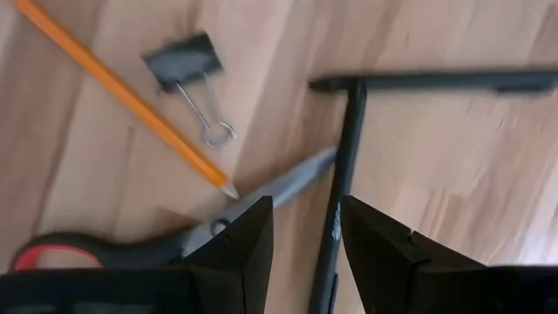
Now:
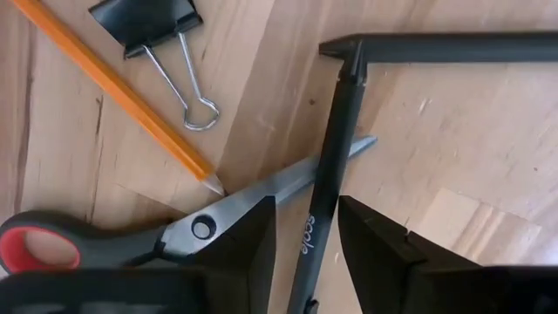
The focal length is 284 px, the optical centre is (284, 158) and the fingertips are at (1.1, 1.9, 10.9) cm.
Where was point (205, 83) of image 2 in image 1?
[223, 111]
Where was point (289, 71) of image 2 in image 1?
[287, 102]
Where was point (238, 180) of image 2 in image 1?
[250, 187]
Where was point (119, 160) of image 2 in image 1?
[145, 179]
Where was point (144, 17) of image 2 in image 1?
[180, 63]
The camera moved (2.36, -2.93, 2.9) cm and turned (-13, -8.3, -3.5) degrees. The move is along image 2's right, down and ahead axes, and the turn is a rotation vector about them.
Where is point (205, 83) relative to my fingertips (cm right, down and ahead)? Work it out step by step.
In image 1: (223, 111)
Lens distortion: small
Corrected for the turn = (223, 111) rotated by (13, 8.3, 3.5) degrees = (268, 40)
Shift in x = 268 − 205 = 63 px
Pixels from centre = 268 − 284 = -16 px
Depth = (focal length × move right − pixels from centre × move ahead) / shift = (284 × 2.36 − (-16) × 2.9) / 63 = (670.24 − (-46.4)) / 63 = 716.64 / 63 = 11.4 cm
Right of the camera = (x − centre x) × depth / focal length = (205 − 284) × 11.4 / 284 = -3.2 cm
Down from the camera = (y − centre y) × depth / focal length = (83 − 158) × 11.4 / 284 = -3.0 cm
Offset = (right, down, depth) − fingertips = (-3.2, -3.0, 11.4) − (1.1, 1.9, 10.9) = (-4.3, -4.9, 0.5) cm
Would the fingertips close on that exact spot? no
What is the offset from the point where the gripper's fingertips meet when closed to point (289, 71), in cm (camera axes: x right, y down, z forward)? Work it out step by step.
In image 1: (287, 102)
Lens distortion: small
Corrected for the turn = (287, 102) rotated by (13, 8.3, 3.5) degrees = (336, 31)
Shift in x = 336 − 289 = 47 px
Pixels from centre = 336 − 284 = 52 px
Depth = (focal length × move right − pixels from centre × move ahead) / shift = (284 × 2.36 − 52 × 2.9) / 47 = (670.24 − 150.8) / 47 = 519.44 / 47 = 11.1 cm
Right of the camera = (x − centre x) × depth / focal length = (289 − 284) × 11.1 / 284 = 0.2 cm
Down from the camera = (y − centre y) × depth / focal length = (71 − 158) × 11.1 / 284 = -3.4 cm
Offset = (right, down, depth) − fingertips = (0.2, -3.4, 11.1) − (1.1, 1.9, 10.9) = (-0.9, -5.3, 0.2) cm
Would the fingertips close on that exact spot? no
